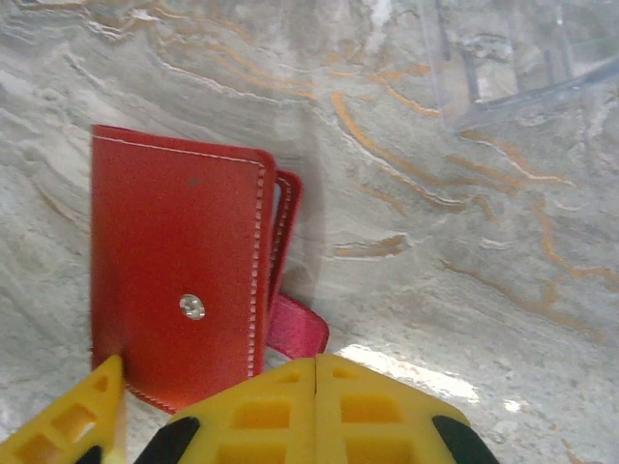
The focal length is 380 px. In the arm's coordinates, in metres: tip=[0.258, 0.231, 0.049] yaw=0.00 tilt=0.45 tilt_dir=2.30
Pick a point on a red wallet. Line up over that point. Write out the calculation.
Red wallet: at (194, 217)
Where the gripper would land: (347, 324)
Offset right in the image ≈ -0.037 m
Offset up in the image ≈ 0.039 m
Image right, in the arm's axes = (cos(yaw), sin(yaw)) = (cos(0.00), sin(0.00)) = (1.000, 0.000)
Image up, in the arm's axes = (-sin(yaw), cos(yaw)) = (0.000, 1.000)
Move = offset right · image right + offset up · image up = -0.037 · (1.000, 0.000) + 0.039 · (0.000, 1.000) = (-0.037, 0.039) m
New position = tip + move = (0.258, 0.231) + (-0.037, 0.039) = (0.221, 0.270) m
Length of the move = √((-0.037)² + 0.039²) = 0.054 m
Already lined up (within 0.02 m)? 0.054 ≥ 0.02, so no
